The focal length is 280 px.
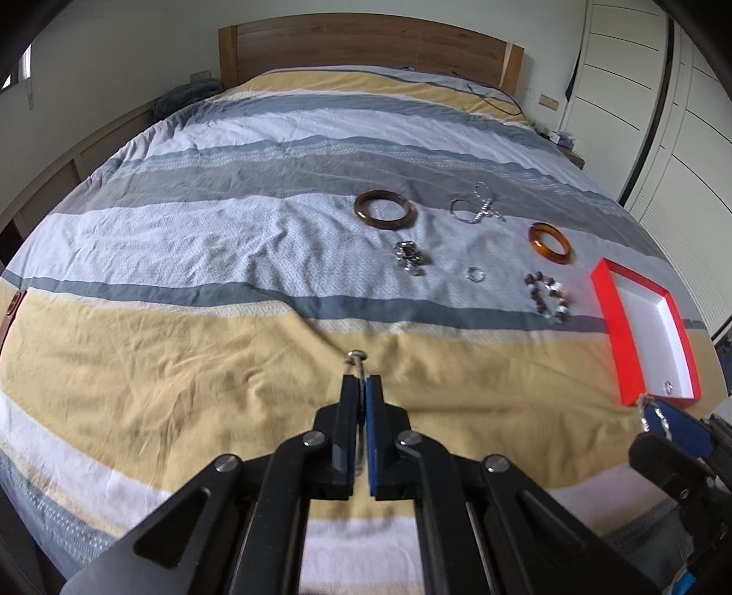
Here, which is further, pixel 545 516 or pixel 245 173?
pixel 245 173

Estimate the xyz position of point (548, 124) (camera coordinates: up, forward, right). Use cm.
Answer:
(126.5, 143.8, 131.2)

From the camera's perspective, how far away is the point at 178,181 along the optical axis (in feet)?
1.32

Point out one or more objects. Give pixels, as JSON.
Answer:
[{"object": "amber bangle", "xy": [550, 242]}, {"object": "wooden headboard", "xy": [366, 48]}, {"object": "silver chain bracelet", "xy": [476, 208]}, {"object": "dark brown bangle", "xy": [386, 210]}, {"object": "small ring", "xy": [475, 274]}, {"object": "red box", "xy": [643, 330]}]

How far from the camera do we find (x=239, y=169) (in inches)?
16.61

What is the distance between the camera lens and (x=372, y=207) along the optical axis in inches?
13.96

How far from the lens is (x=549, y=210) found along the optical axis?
1.338ft

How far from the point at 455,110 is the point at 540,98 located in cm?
108.1

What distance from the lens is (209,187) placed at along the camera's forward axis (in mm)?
379

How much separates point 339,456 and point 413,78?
1.53m

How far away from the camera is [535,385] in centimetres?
20.5

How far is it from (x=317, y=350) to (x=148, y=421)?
6.04 inches

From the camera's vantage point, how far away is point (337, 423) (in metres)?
0.08

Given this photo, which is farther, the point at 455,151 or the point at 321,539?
the point at 455,151

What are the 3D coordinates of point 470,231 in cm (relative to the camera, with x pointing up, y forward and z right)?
(8.6, 34.1, 13.4)

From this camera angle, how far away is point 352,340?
0.22m

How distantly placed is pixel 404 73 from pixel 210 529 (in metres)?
1.59

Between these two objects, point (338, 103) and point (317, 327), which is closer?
point (317, 327)
